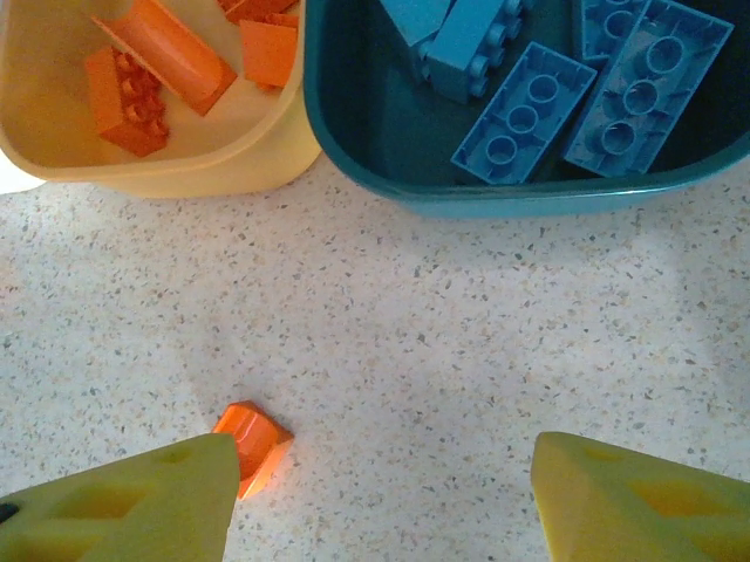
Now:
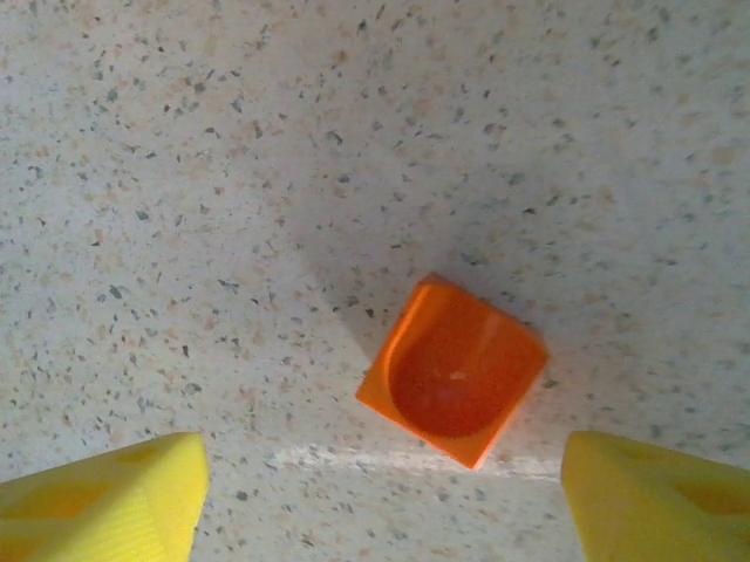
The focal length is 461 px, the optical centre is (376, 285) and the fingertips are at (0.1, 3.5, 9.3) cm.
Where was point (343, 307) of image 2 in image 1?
[206, 413]
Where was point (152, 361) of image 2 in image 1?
[103, 433]
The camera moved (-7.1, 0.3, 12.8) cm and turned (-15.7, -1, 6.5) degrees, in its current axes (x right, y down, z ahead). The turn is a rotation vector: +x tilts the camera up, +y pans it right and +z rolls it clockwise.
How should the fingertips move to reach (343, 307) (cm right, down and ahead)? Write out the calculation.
Match in image 1: (206, 413)
Lens distortion: small
Corrected for the turn = (206, 413) rotated by (15.7, 1, -6.5) degrees = (230, 300)
Disparity in x = 230 - 343 = -113 px
Pixels from centre = 230 - 376 = -146 px
Depth = (focal length * move right - pixels from centre * move ahead) / disparity = (461 * (-7.1) - (-146) * 12.8) / (-113) = (-3273.1 - (-1868.8)) / (-113) = -1404.3 / (-113) = 12.4 cm
Right of the camera = (x - centre x) * depth / focal length = (343 - 376) * 12.4 / 461 = -0.9 cm
Down from the camera = (y - centre y) * depth / focal length = (307 - 285) * 12.4 / 461 = 0.6 cm
From the fingertips = (right, down, depth) - fingertips = (-0.9, 0.6, 12.4) - (0.1, 3.5, 9.3) = (-1.0, -2.9, 3.1) cm
Between the fingers? no
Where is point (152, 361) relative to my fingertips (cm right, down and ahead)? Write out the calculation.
Match in image 1: (103, 433)
Lens distortion: small
Corrected for the turn = (103, 433) rotated by (15.7, 1, -6.5) degrees = (139, 329)
Disparity in y = 329 - 361 = -32 px
Pixels from centre = 329 - 285 = 44 px
Depth = (focal length * move down - pixels from centre * move ahead) / disparity = (461 * 0.3 - 44 * 12.8) / (-32) = (138.3 - 563.2) / (-32) = -424.9 / (-32) = 13.3 cm
Right of the camera = (x - centre x) * depth / focal length = (152 - 376) * 13.3 / 461 = -6.5 cm
Down from the camera = (y - centre y) * depth / focal length = (361 - 285) * 13.3 / 461 = 2.2 cm
From the fingertips = (right, down, depth) - fingertips = (-6.5, 2.2, 13.3) - (0.1, 3.5, 9.3) = (-6.6, -1.3, 4.0) cm
Between the fingers? no
